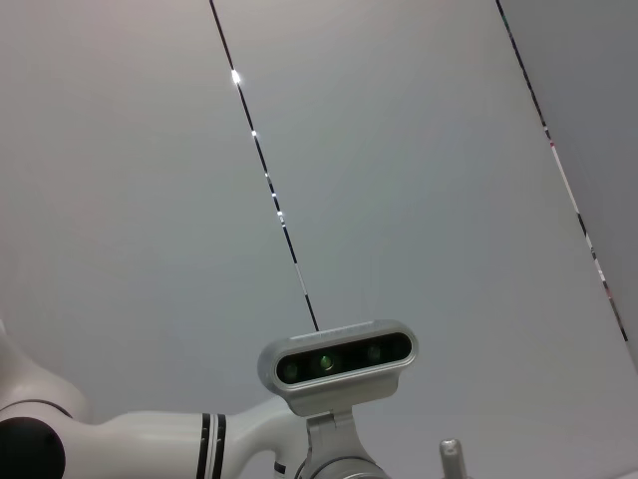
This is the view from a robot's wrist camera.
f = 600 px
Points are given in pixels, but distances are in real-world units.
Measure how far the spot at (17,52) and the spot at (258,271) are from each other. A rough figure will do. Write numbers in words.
forty-five centimetres
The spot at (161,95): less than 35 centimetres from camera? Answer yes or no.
no
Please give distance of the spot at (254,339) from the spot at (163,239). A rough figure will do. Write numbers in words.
eighteen centimetres
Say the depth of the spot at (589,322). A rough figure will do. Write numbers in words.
eighty-four centimetres
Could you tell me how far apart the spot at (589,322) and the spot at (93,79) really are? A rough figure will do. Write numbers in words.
seventy-six centimetres
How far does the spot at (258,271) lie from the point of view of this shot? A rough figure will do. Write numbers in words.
eighty-three centimetres
